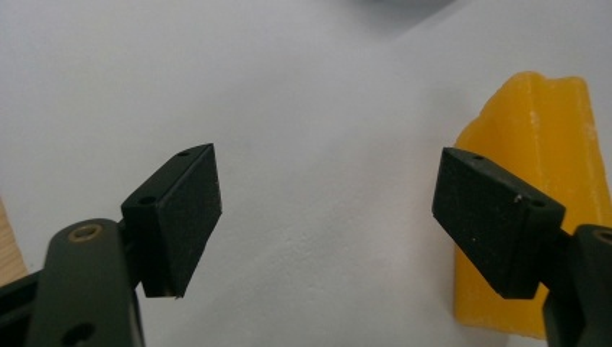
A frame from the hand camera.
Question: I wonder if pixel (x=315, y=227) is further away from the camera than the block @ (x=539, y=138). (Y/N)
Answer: Y

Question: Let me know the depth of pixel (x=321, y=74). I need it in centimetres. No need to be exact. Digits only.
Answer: 22

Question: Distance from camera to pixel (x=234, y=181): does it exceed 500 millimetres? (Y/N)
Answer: N

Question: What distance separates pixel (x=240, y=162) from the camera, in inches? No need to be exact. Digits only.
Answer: 8

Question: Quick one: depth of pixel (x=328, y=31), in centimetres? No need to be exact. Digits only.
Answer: 23

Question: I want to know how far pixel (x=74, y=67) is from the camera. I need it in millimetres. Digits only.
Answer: 219

